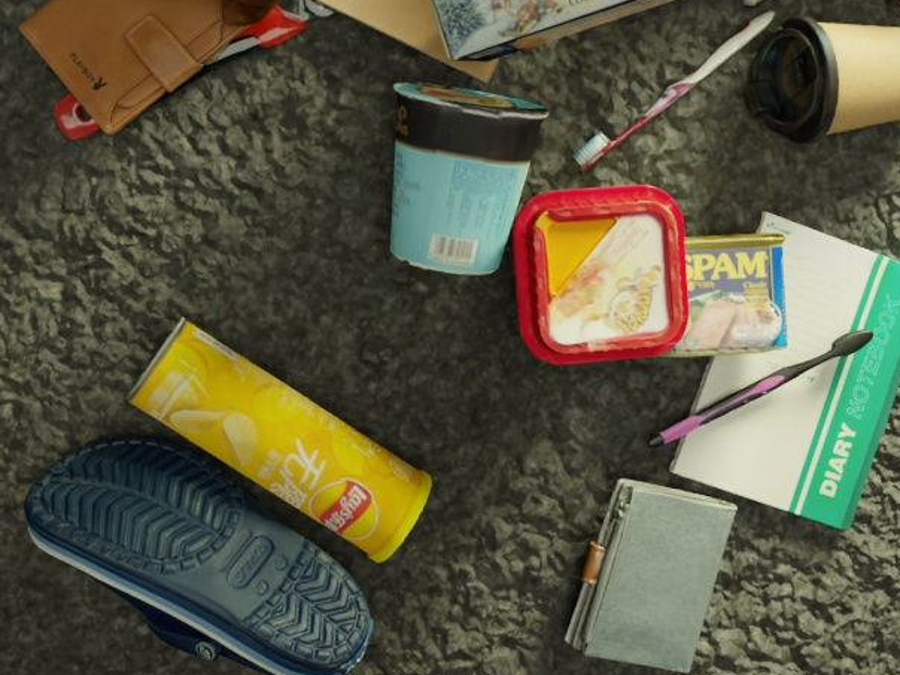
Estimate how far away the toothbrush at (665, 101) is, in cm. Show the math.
Edge pixels: (577, 163), (772, 11)
True span across the view ≈ 18.4 cm
Span in pixels = √((772 − 577)² + (163 − 11)²) = 247 px
Focal length ≈ 1370 px
Depth = focal length × true span ÷ span in pixels = 1370 × 18.4 ÷ 247 = 102.1 cm
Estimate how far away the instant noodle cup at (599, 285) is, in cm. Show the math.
Edge pixels: (599, 187), (599, 362)
True span across the view ≈ 12.2 cm
Span in pixels = 362 − 187 = 175 px
Depth = focal length × true span ÷ span in pixels = 1370 × 12.2 ÷ 175 = 95.5 cm
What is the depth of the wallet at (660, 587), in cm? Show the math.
Edge pixels: (674, 489), (624, 663)
True span across the view ≈ 13.4 cm
Span in pixels = √((674 − 624)² + (663 − 489)²) = 181 px
Depth = focal length × true span ÷ span in pixels = 1370 × 13.4 ÷ 181 = 101.4 cm
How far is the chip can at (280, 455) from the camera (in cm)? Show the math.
Edge pixels: (153, 357), (414, 526)
True span across the view ≈ 21.8 cm
Span in pixels = √((414 − 153)² + (526 − 357)²) = 311 px
Depth = focal length × true span ÷ span in pixels = 1370 × 21.8 ÷ 311 = 96.0 cm
